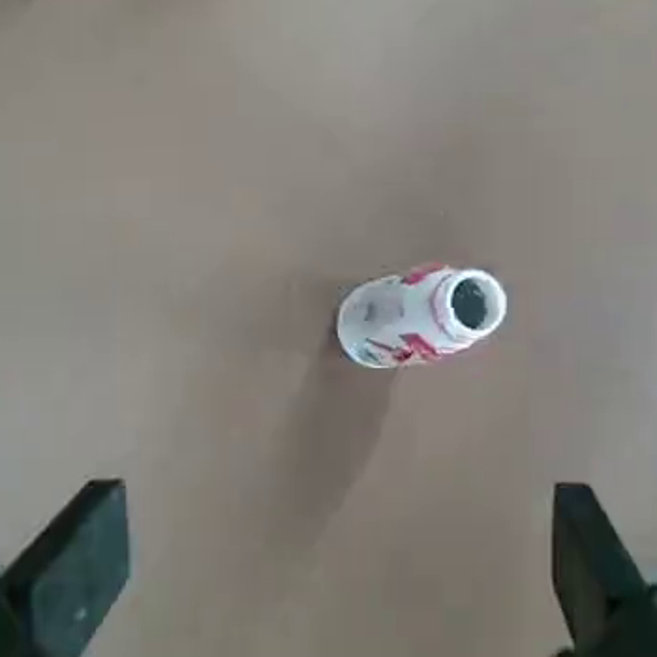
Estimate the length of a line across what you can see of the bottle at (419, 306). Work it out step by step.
Physical size ≈ 5.7 cm
Edge pixels: (411, 272), (432, 361)
Size in the image = √((432 − 411)² + (361 − 272)²) = 91 px
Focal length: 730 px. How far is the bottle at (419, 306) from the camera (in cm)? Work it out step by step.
Depth = focal length × physical size / size in the image = 730 × 5.7 / 91 = 45.7 cm
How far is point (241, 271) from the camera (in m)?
0.559
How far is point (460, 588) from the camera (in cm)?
57.2
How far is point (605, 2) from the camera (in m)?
0.698
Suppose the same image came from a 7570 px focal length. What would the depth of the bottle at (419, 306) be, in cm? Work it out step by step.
Depth = focal length × physical size / size in the image = 7570 × 5.7 / 91 = 474.2 cm
